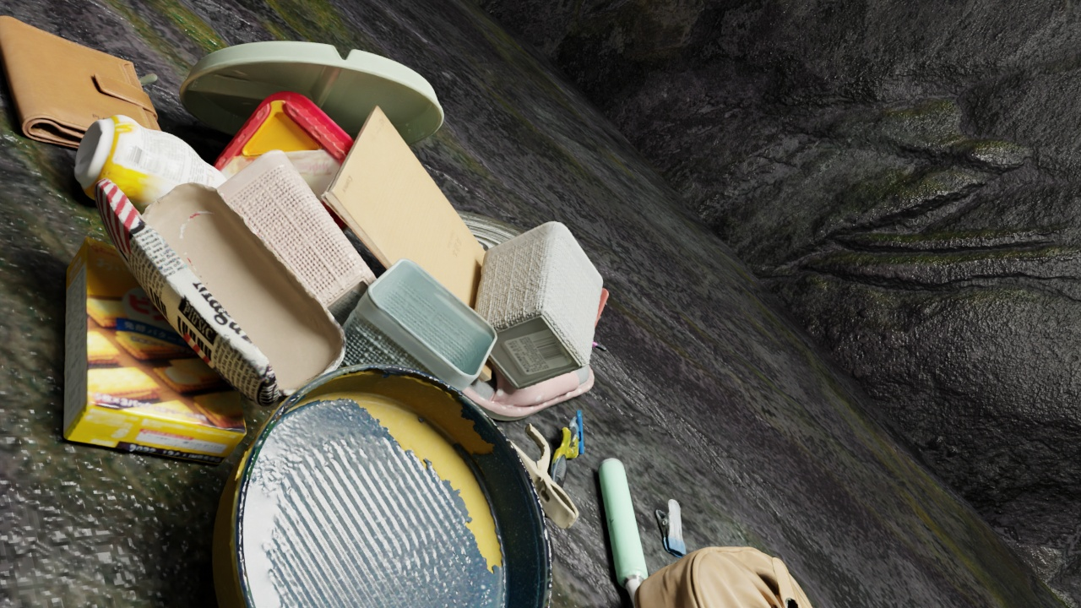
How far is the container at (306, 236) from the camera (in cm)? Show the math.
Edge pixels: (245, 167), (362, 294)
Physical span: about 12.5 cm
Span in the image = sqrt((362 - 245)^2 + (294 - 167)^2) = 173 px
Focal length: about 770 px
Distance = focal length * physical span / span in the image = 770 * 12.5 / 173 = 55.6 cm
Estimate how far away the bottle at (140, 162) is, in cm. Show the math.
Edge pixels: (86, 130), (222, 184)
Physical span: about 10.7 cm
Span in the image = sqrt((222 - 86)^2 + (184 - 130)^2) = 146 px
Distance = focal length * physical span / span in the image = 770 * 10.7 / 146 = 56.4 cm
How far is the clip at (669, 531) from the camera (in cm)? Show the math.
Edge pixels: (669, 499), (677, 558)
Physical span: about 5.8 cm
Span in the image = sqrt((677 - 669)^2 + (558 - 499)^2) = 60 px
Distance = focal length * physical span / span in the image = 770 * 5.8 / 60 = 74.4 cm
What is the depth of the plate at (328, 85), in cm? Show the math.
Edge pixels: (180, 88), (439, 102)
Physical span: about 23.7 cm
Span in the image = sqrt((439 - 180)^2 + (102 - 88)^2) = 259 px
Distance = focal length * physical span / span in the image = 770 * 23.7 / 259 = 70.5 cm
